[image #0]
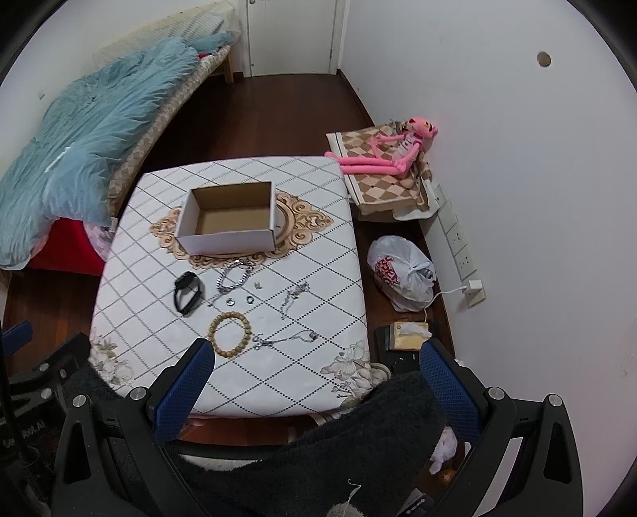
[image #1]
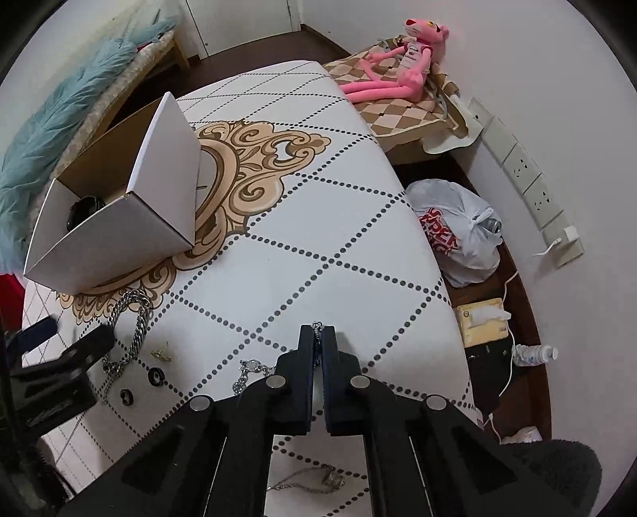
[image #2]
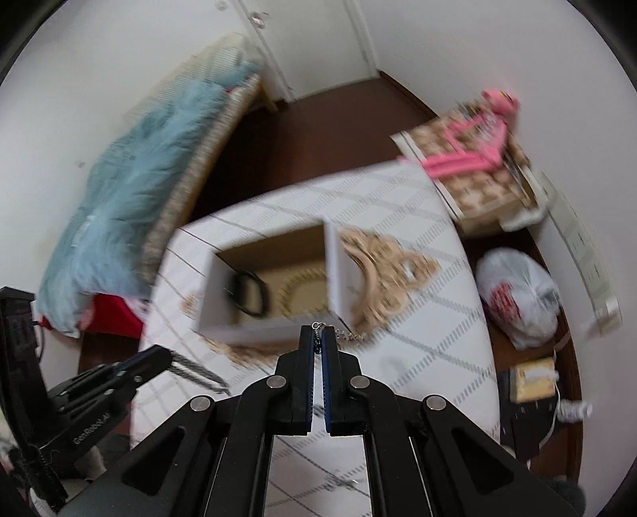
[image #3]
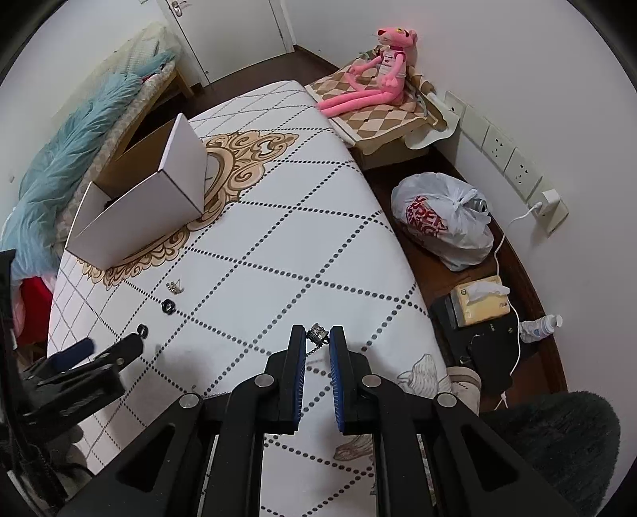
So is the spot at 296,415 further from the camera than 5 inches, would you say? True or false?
false

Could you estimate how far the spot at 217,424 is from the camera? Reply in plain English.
About 2.4 inches from the camera.

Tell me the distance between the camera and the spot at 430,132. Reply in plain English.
About 20.8 inches from the camera.

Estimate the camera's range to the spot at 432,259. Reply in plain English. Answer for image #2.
10.8 inches.

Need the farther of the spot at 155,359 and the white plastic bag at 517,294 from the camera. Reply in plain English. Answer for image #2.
Farther: the white plastic bag at 517,294

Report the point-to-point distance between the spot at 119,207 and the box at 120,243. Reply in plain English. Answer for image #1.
They're about 1.5 inches apart.

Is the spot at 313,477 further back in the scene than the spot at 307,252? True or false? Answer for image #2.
false

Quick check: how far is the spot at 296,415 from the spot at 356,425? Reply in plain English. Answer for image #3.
The distance is about 0.7 inches.

